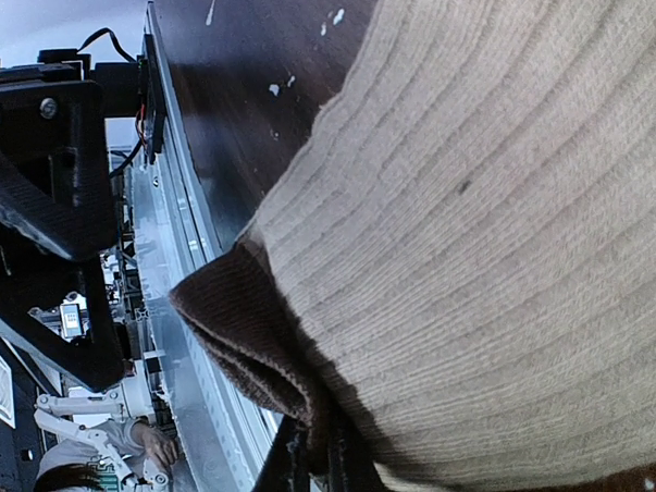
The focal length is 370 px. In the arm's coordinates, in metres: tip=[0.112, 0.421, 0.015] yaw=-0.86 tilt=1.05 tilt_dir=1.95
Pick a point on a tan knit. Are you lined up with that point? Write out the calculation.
Tan knit: at (457, 233)
Spot straight below the gripper: (328, 423)
Error right in the image ≈ 0.038 m
Error up in the image ≈ 0.058 m
Image right, in the arm's axes = (cos(yaw), sin(yaw)) = (cos(-0.86), sin(-0.86)) = (0.652, -0.758)
Image up, in the arm's axes = (-sin(yaw), cos(yaw)) = (0.758, 0.652)
Move = error right * image right + error up * image up = 0.038 * (0.652, -0.758) + 0.058 * (0.758, 0.652) = (0.069, 0.009) m
Target = tip + move = (0.112, 0.421) + (0.069, 0.009) = (0.181, 0.430) m
Distance to move = sqrt(0.069^2 + 0.009^2) = 0.070 m
Lined up (within 0.02 m)? 0.070 >= 0.02, so no
